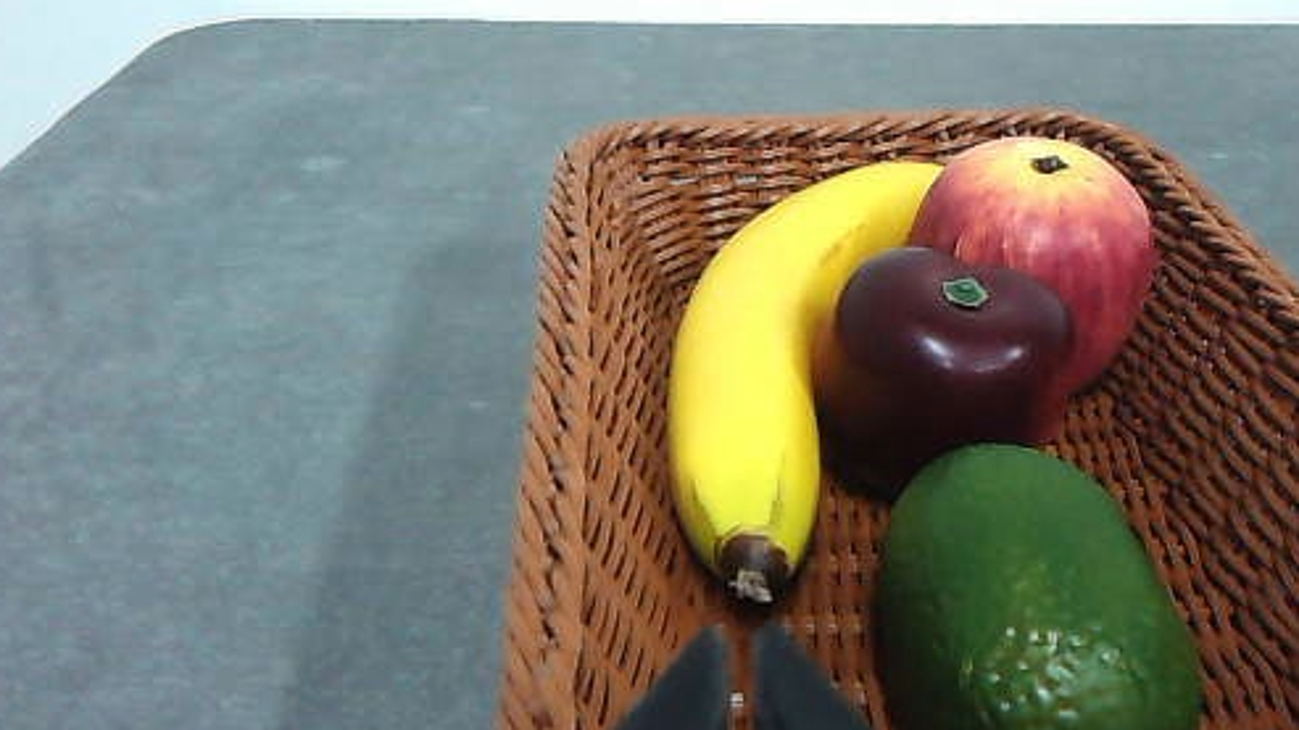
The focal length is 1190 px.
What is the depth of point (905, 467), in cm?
29.1
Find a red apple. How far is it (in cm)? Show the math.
Pixel: (1050, 227)
Opposite edges: (964, 151), (1131, 330)
Apparent span = √((1131 - 964)² + (330 - 151)²) = 245 px
Physical span ≈ 6.9 cm
Distance from the camera = focal length × physical span / apparent span = 1190 × 6.9 / 245 = 33.5 cm
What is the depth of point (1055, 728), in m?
0.207
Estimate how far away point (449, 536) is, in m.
0.314
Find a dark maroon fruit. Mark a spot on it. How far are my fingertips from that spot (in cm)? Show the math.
Where the fingertips would meet: at (751, 663), depth ≈ 12.3 cm
Dark maroon fruit: at (949, 349), depth ≈ 27.7 cm
Ahead = object depth - fingertip depth = 27.7 - 12.3 = 15.4 cm
Right of the fingertips ≈ 4.7 cm
Down from the fingertips ≈ -3.6 cm
Distance = √(ahead² + right² + down²) = √(15.4² + 4.7² + (-3.6)²) = 16.5 cm
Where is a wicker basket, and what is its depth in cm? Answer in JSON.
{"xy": [570, 531], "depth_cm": 22.3}
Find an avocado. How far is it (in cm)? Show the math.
Pixel: (1034, 631)
Opposite edges: (879, 646), (1181, 618)
Apparent span = √((1181 - 879)² + (646 - 618)²) = 303 px
Physical span ≈ 5.7 cm
Distance from the camera = focal length × physical span / apparent span = 1190 × 5.7 / 303 = 22.4 cm
